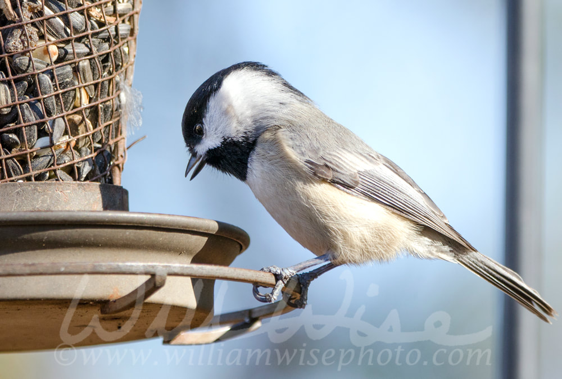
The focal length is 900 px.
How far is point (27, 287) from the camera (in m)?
0.188
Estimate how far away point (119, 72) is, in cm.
24.3
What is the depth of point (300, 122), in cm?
26.1
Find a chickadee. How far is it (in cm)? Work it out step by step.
Pixel: (325, 179)
Endpoints: (193, 95), (547, 320)
Apparent size = √((547 - 193)² + (320 - 95)²) = 419 px
Actual size ≈ 12.1 cm
Distance = focal length × actual size / apparent size = 900 × 12.1 / 419 = 26.0 cm
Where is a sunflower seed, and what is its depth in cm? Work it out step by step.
Pixel: (46, 91)
Endpoints: (40, 73), (52, 115)
Apparent size = √((52 - 40)² + (115 - 73)²) = 44 px
Actual size ≈ 1.1 cm
Distance = focal length × actual size / apparent size = 900 × 1.1 / 44 = 22.5 cm
